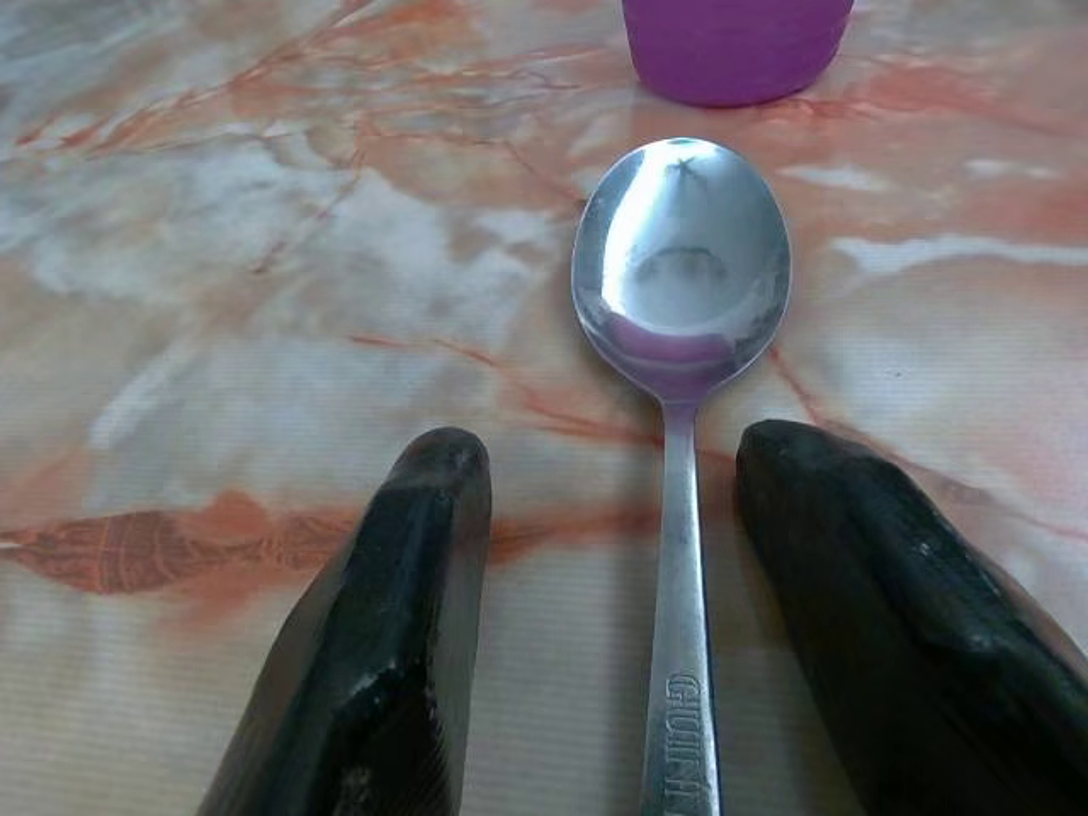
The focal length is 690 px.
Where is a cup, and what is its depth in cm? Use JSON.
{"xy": [736, 41], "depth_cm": 15.2}
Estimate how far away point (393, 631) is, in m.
0.063
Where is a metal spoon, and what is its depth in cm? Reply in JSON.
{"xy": [682, 257], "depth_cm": 13.1}
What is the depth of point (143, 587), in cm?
10.6
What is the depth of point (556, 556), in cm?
9.7
